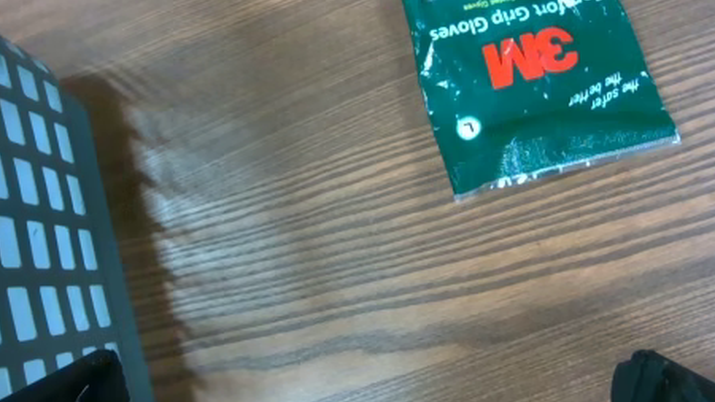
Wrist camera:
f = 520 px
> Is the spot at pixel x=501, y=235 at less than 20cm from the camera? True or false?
False
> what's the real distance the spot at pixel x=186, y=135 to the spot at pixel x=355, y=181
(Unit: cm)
Best guess: 13.0cm.
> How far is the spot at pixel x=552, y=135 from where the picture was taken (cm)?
31.1cm from the camera.
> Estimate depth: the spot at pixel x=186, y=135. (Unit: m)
The depth is 0.376m.
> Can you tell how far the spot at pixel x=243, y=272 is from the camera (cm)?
That's 35.5cm.
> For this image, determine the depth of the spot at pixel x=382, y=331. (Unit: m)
Estimated at 0.331m.
